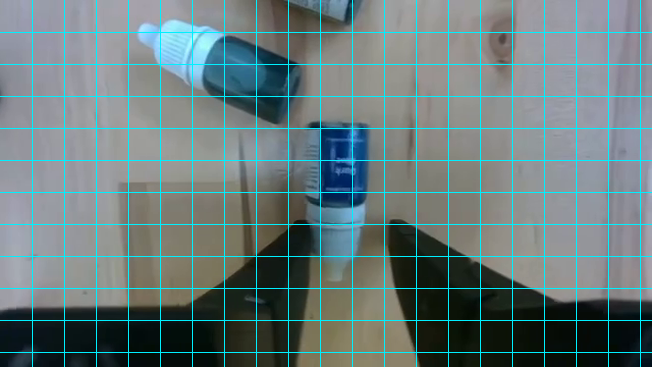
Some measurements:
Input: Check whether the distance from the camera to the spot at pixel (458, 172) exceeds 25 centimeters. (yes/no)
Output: No.
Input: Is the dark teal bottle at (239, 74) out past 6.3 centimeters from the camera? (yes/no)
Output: Yes.
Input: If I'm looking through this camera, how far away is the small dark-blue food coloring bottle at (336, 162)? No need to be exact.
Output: ~9 centimeters.
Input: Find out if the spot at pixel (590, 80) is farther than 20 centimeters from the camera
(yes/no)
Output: No.
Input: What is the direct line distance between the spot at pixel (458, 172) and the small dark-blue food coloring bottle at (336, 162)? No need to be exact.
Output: ~4 centimeters.
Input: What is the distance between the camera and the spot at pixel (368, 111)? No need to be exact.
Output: ~11 centimeters.
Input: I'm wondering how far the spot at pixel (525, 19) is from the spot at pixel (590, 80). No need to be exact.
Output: ~3 centimeters.
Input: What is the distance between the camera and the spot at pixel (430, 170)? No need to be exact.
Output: ~11 centimeters.
